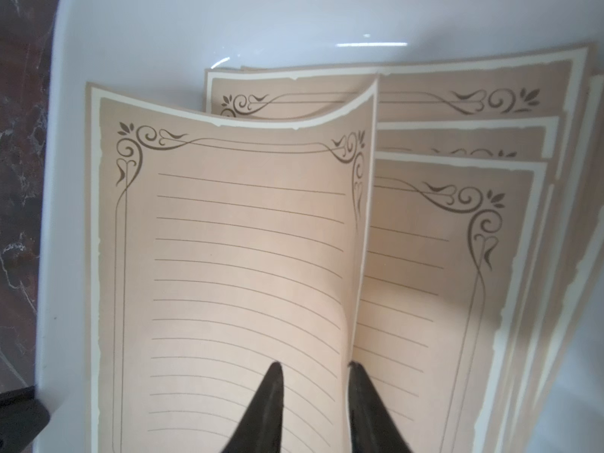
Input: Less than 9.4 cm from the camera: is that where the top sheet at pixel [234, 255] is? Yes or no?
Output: No.
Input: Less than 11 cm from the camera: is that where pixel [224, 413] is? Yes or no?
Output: No.
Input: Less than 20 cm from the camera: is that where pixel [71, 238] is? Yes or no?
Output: Yes.
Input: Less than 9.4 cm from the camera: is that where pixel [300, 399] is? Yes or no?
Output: No.
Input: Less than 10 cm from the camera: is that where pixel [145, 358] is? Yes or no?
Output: No.
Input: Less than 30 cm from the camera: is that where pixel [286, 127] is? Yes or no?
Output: Yes.
